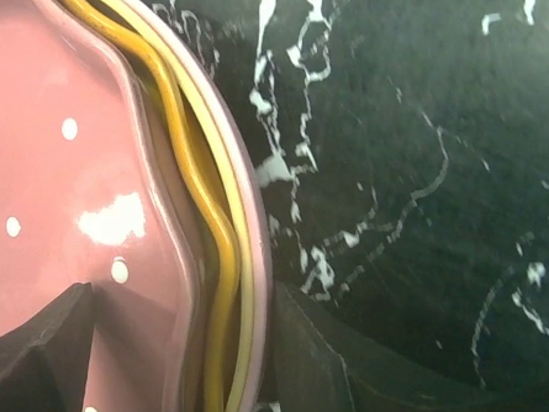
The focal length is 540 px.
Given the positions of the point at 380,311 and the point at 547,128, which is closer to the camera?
the point at 547,128

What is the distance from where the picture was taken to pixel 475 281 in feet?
0.455

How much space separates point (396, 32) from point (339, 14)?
17mm

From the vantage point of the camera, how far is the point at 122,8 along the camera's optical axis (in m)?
0.139

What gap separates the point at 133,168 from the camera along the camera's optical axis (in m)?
0.132

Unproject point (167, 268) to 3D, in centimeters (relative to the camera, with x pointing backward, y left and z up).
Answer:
(-12.8, 2.6, -1.5)

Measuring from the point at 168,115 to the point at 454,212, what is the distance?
74 mm

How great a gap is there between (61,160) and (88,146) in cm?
1.2

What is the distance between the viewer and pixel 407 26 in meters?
0.140

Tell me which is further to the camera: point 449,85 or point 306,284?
point 306,284

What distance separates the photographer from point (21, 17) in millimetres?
147

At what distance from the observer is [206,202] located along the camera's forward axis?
12.9 cm

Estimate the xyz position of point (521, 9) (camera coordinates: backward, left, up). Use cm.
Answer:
(-12.8, -5.3, 4.3)

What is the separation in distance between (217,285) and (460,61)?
7.8 centimetres

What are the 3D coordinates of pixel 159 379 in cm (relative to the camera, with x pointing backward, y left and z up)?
(-13.3, 3.0, -4.5)

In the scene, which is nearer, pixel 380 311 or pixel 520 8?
pixel 520 8

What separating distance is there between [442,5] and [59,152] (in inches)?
4.15

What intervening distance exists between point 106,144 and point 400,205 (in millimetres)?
78

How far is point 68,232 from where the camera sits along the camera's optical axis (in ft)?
0.480

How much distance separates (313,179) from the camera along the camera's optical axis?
0.157m

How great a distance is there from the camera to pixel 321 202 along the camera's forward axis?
15.7cm
